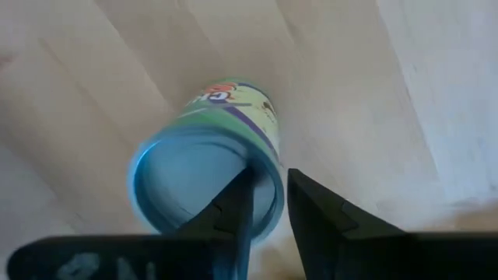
What is the current distance between the fingertips and the can located at (207, 168)? Answer: 30 millimetres
